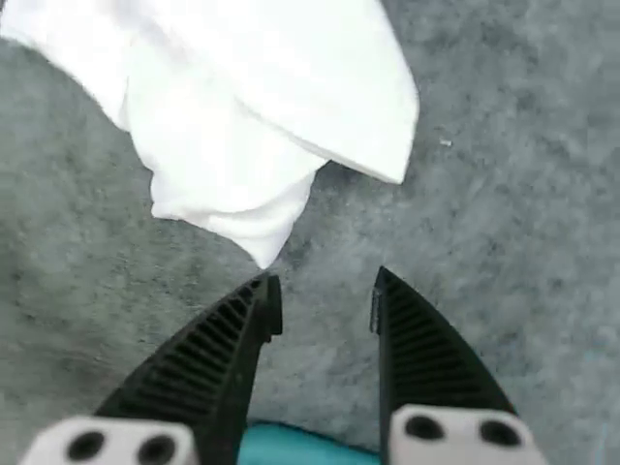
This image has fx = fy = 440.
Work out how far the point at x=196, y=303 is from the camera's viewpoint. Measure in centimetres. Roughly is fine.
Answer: Around 20 centimetres
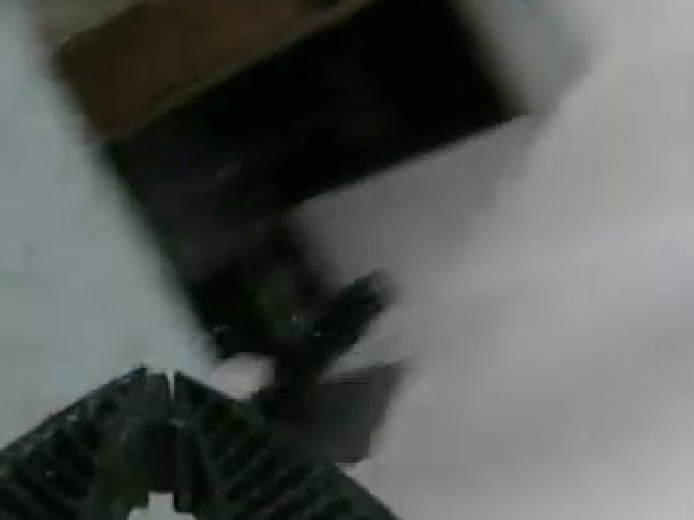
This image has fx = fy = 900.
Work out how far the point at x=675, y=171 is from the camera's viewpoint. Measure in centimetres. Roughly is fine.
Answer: Around 117 centimetres
